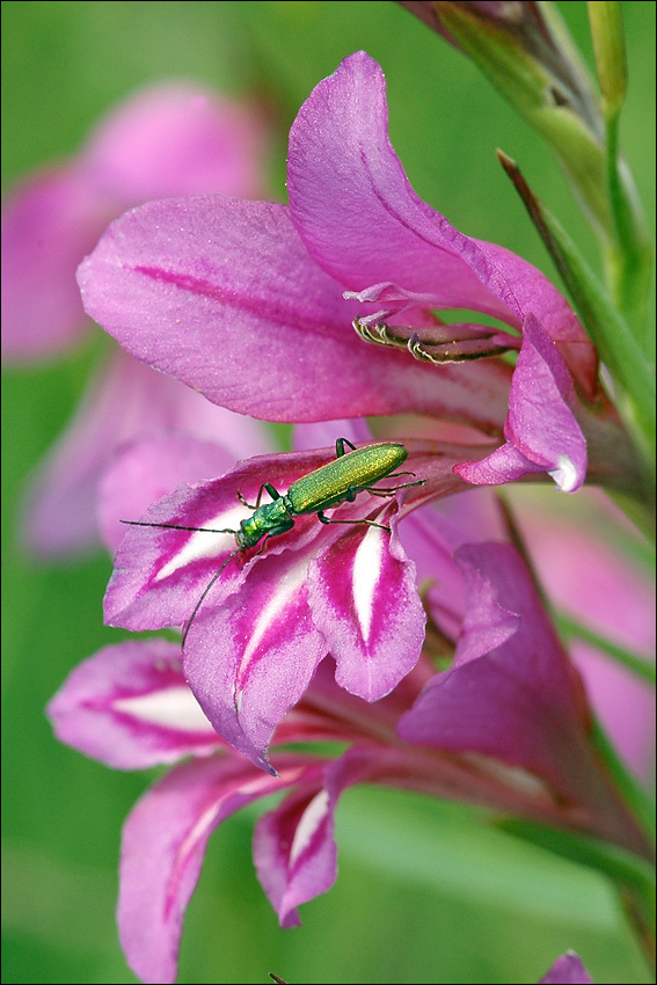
Q1. I want to know how far the green metallic beetle @ column 312, row 498 is from the camera.
A1. Approximately 11.7 centimetres.

Q2. What distance is the veined petal @ column 260, row 318 from the camera at?
A2. It's about 11.9 centimetres away.

Q3. Can you tell how far the pink gladiolus flower @ column 348, row 270 is from the camera?
A3. Looks like 11.6 centimetres.

Q4. What's the range from the camera to the surface at column 204, row 461?
A4. 13.7 centimetres or so.

